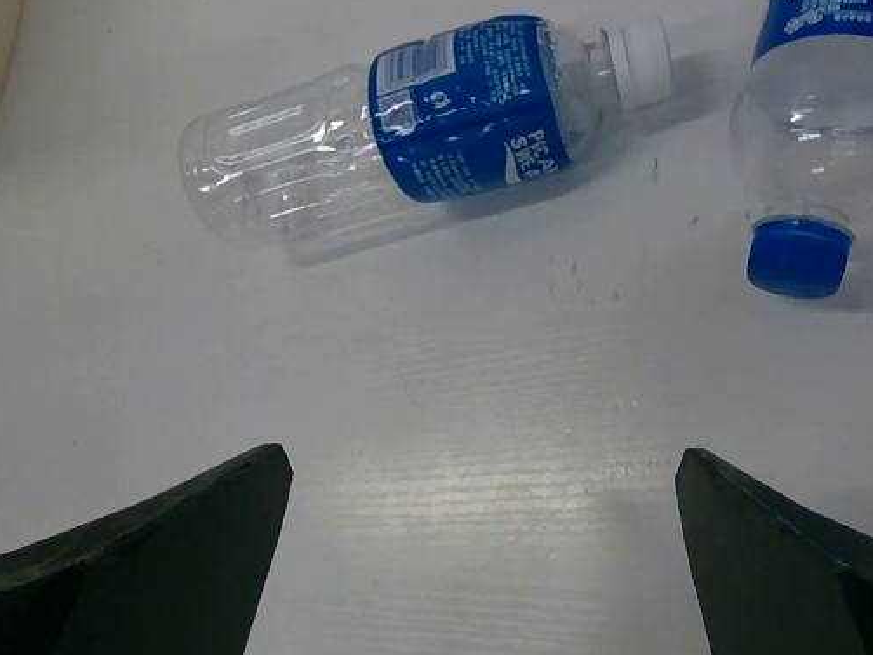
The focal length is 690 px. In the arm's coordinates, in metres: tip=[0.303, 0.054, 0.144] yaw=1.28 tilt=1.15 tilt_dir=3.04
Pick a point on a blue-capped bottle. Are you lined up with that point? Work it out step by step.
Blue-capped bottle: pixel (832, 120)
Where the gripper would land if it went straight down: (619, 497)
Error right in the image ≈ 0.084 m
Error up in the image ≈ 0.113 m
Image right, in the arm's axes = (cos(yaw), sin(yaw)) = (cos(1.28), sin(1.28)) = (0.287, 0.958)
Image up, in the arm's axes = (-sin(yaw), cos(yaw)) = (-0.958, 0.287)
Move = error right × image right + error up × image up = 0.084 × (0.287, 0.958) + 0.113 × (-0.958, 0.287) = (-0.084, 0.113) m
Goal = tip + move = (0.303, 0.054) + (-0.084, 0.113) = (0.219, 0.167) m
Distance to move = √((-0.084)² + 0.113²) = 0.141 m
Lined up (within 0.02 m)? 0.141 ≥ 0.02, so no
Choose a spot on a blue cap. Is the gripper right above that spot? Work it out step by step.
Blue cap: pixel (797, 254)
Where the gripper would land if it went straight down: (619, 497)
Error right in the image ≈ 0.070 m
Error up in the image ≈ 0.072 m
Image right, in the arm's axes = (cos(yaw), sin(yaw)) = (cos(1.28), sin(1.28)) = (0.287, 0.958)
Image up, in the arm's axes = (-sin(yaw), cos(yaw)) = (-0.958, 0.287)
Move = error right × image right + error up × image up = 0.070 × (0.287, 0.958) + 0.072 × (-0.958, 0.287) = (-0.049, 0.088) m
Goal = tip + move = (0.303, 0.054) + (-0.049, 0.088) = (0.254, 0.142) m
Distance to move = √((-0.049)² + 0.088²) = 0.101 m
Lined up (within 0.02 m)? 0.101 ≥ 0.02, so no
